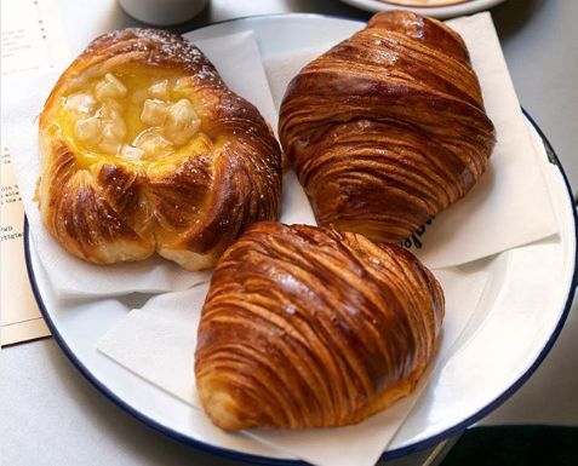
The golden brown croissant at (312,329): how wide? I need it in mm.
95 mm
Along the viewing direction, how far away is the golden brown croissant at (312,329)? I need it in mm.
579 mm
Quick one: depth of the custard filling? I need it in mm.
685 mm
